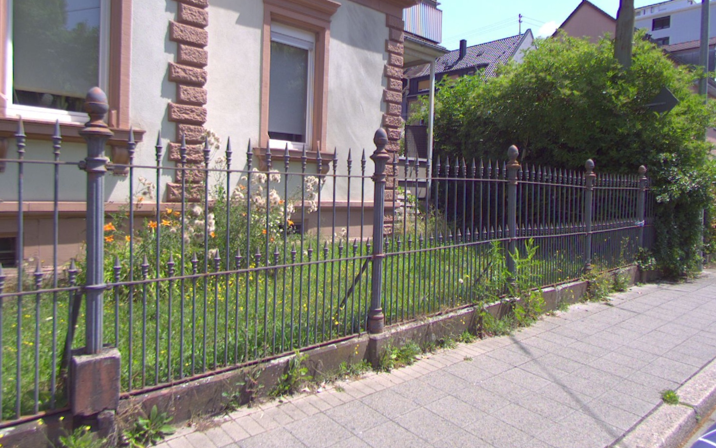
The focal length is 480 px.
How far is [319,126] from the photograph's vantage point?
837 centimetres

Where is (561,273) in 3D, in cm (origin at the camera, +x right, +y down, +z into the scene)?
(252, 58, 626)

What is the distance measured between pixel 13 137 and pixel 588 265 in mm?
7801

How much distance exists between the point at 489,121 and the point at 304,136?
4.97 meters

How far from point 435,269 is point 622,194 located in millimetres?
4594

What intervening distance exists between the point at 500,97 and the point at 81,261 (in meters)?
9.26

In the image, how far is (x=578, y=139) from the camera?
9.38m

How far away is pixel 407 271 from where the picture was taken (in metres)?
6.55

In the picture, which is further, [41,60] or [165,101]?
[165,101]

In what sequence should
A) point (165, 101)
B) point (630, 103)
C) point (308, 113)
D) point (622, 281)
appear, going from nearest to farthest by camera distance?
point (165, 101) < point (622, 281) < point (308, 113) < point (630, 103)

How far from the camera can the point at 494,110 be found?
11.0m

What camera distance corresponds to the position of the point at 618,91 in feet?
28.7

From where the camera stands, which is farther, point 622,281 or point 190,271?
point 622,281

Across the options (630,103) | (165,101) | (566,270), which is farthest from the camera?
(630,103)

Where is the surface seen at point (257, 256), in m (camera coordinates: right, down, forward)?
(-1.23, 0.39, 5.87)

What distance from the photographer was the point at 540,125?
10.1 m

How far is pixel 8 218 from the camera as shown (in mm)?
4608

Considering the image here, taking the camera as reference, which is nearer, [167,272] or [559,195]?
[167,272]

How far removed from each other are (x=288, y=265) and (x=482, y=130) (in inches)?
292

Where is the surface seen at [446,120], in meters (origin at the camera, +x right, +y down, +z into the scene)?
(2.33, -2.64, 12.87)

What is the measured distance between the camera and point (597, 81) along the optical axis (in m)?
8.65

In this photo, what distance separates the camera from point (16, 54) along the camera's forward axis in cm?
482

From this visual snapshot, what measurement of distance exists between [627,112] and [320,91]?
555 cm
